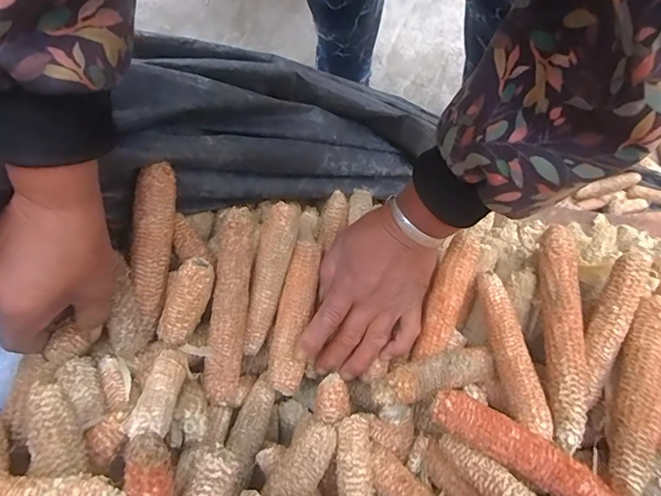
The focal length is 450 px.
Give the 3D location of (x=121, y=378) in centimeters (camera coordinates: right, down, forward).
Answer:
(-16.1, 10.0, 34.9)

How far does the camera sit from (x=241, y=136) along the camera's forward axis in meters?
0.415

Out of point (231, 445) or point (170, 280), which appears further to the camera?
point (170, 280)

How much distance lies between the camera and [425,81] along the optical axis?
3.579 ft

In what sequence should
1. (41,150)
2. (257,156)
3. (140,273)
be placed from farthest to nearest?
(257,156), (140,273), (41,150)

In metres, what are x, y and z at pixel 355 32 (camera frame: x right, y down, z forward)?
(0.043, -0.376, 0.792)

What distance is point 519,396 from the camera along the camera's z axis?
367 mm

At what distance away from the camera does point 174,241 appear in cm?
39.3

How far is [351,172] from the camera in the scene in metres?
0.521

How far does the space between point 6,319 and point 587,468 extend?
0.419 m

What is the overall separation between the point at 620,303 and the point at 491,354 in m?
0.110

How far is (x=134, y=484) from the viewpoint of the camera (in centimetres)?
24.9

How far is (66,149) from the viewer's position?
0.918 feet

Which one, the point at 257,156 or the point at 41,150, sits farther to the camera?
the point at 257,156

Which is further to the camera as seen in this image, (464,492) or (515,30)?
(464,492)

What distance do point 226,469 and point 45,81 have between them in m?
0.245

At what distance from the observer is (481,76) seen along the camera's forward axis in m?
0.286

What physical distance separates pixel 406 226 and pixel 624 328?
194 mm

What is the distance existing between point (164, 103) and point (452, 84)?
87.3cm

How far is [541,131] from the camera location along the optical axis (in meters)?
0.279

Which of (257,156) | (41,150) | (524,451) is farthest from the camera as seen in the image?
(257,156)

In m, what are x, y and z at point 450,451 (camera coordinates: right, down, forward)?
(0.093, 0.159, 0.355)

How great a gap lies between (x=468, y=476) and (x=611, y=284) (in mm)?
194
